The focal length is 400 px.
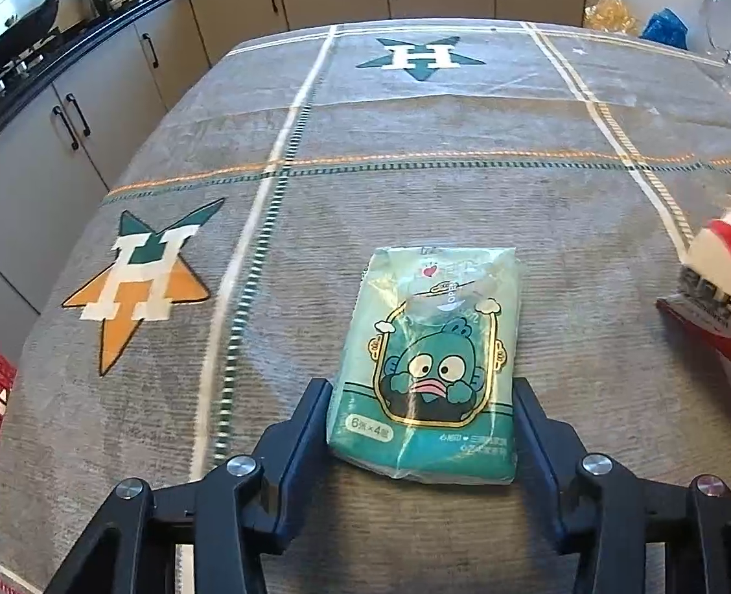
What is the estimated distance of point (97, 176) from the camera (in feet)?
2.731

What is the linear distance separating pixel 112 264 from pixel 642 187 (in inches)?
11.52

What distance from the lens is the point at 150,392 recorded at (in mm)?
140

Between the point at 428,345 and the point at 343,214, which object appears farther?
the point at 343,214

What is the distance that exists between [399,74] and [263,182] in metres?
0.150

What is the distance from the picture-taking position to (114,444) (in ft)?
0.419

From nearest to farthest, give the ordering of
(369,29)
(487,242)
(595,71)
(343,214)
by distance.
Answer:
(487,242)
(343,214)
(595,71)
(369,29)

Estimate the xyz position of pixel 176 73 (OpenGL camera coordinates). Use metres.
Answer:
(-0.681, 0.750, -1.107)

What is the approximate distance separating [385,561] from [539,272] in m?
0.121

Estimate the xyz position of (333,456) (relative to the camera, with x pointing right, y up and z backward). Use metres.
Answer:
(-0.011, -0.050, -0.119)

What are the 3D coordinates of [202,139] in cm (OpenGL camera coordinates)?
(-11.9, 10.9, -25.1)

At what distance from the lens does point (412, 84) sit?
259 mm

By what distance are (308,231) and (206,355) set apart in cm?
7.2

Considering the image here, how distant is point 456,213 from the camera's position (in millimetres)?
174

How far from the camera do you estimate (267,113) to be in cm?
25.8

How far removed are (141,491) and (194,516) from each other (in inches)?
0.52

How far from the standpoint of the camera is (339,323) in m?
0.148

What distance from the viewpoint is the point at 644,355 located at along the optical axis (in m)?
0.120

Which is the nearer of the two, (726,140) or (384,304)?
(384,304)

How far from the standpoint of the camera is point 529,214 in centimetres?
16.9

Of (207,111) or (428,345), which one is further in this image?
(207,111)

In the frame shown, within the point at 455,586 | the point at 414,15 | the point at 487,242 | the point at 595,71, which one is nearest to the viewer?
the point at 455,586

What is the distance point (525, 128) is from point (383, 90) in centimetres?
10.7
